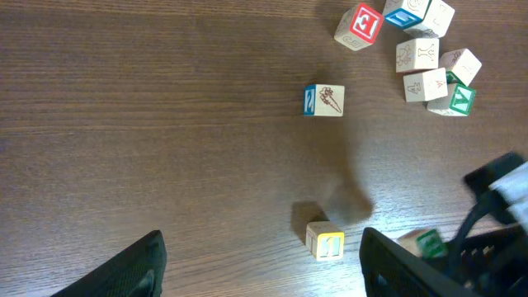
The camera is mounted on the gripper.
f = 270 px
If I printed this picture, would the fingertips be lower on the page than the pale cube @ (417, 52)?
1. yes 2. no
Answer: 1.
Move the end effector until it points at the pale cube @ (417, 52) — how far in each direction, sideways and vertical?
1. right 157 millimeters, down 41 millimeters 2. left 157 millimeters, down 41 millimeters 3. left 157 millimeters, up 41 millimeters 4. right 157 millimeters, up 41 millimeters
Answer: 4.
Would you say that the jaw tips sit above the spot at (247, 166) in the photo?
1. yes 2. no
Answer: 2.
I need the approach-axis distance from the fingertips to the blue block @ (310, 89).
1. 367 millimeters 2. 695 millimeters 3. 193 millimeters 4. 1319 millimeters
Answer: 3.
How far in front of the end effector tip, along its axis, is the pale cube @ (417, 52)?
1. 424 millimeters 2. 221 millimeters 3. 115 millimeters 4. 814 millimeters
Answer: 2.
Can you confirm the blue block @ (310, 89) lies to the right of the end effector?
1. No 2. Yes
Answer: 2.
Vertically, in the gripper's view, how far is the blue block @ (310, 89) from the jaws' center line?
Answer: up 9 millimeters
